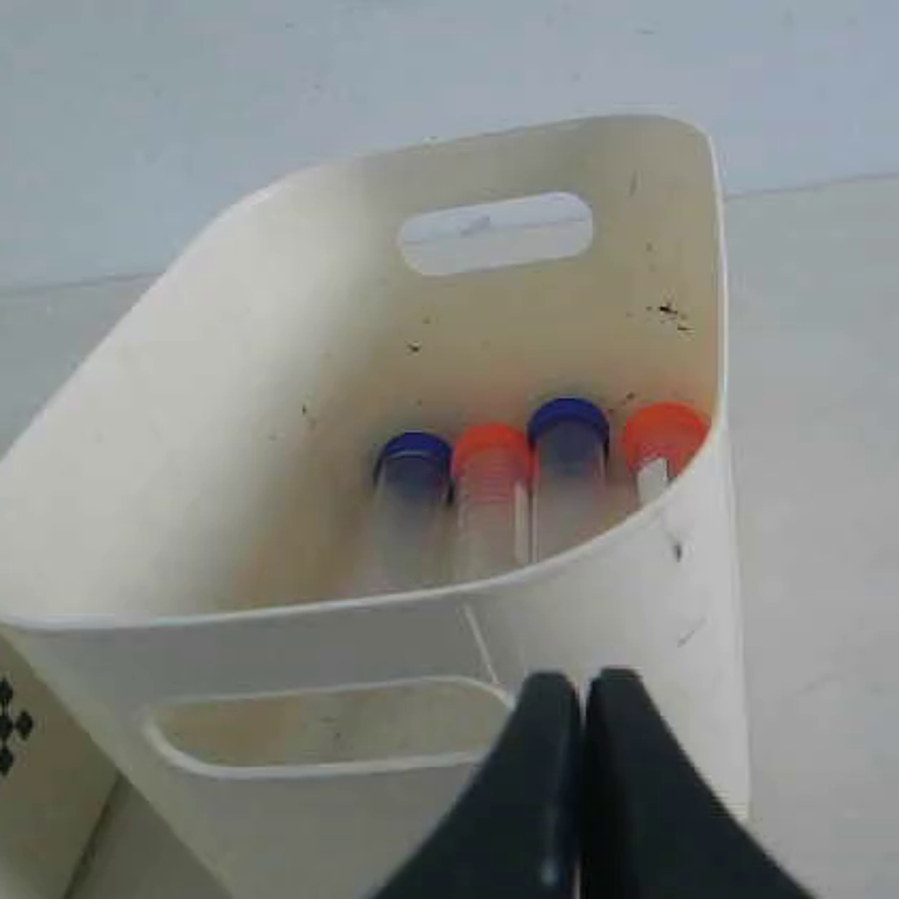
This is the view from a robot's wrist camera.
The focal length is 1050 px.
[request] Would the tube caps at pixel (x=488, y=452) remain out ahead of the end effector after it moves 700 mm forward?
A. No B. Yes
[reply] A. No
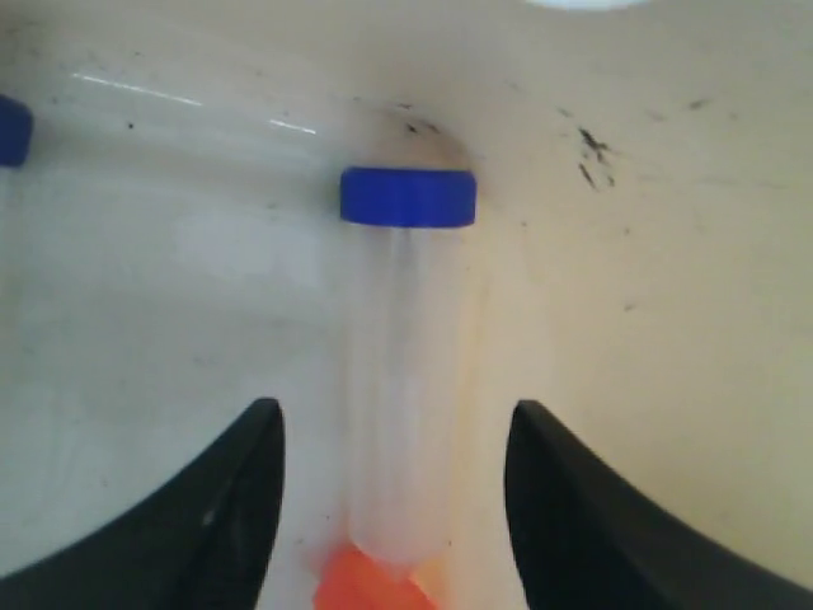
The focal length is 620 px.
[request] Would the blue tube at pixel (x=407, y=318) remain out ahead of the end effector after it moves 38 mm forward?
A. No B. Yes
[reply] B. Yes
